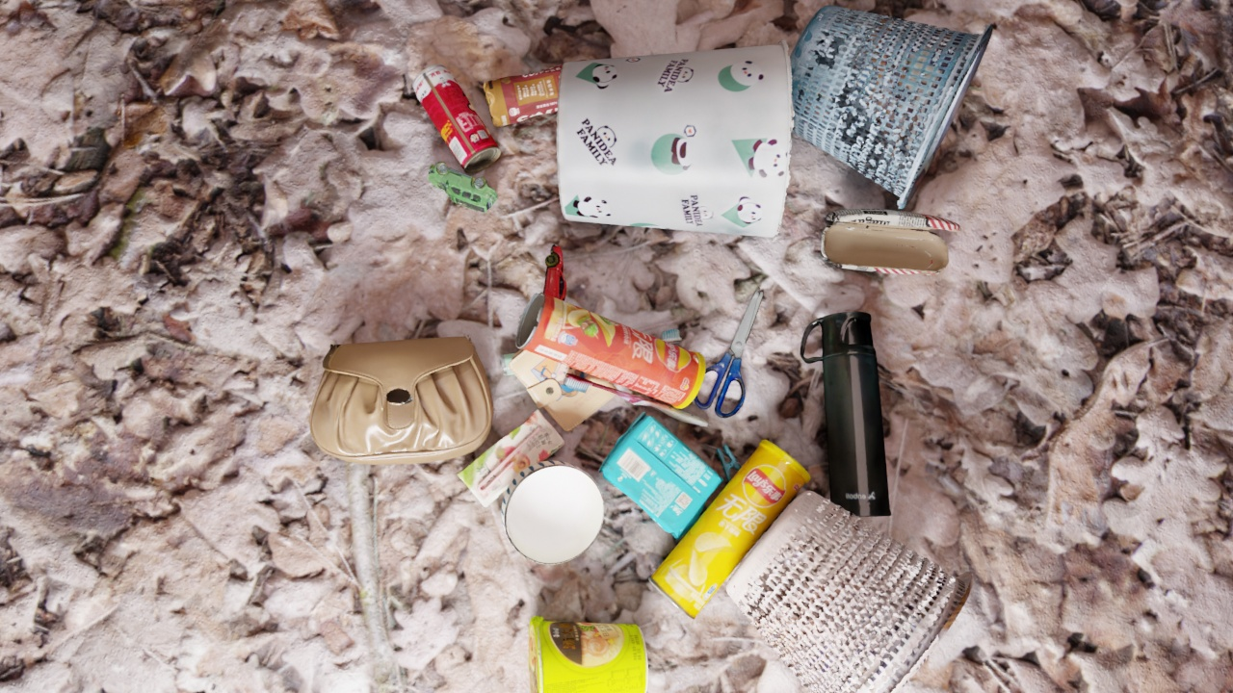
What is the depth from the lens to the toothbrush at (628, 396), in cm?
105.7
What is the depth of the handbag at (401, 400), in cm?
102.1
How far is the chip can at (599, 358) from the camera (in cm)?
102.1
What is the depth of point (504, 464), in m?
1.02
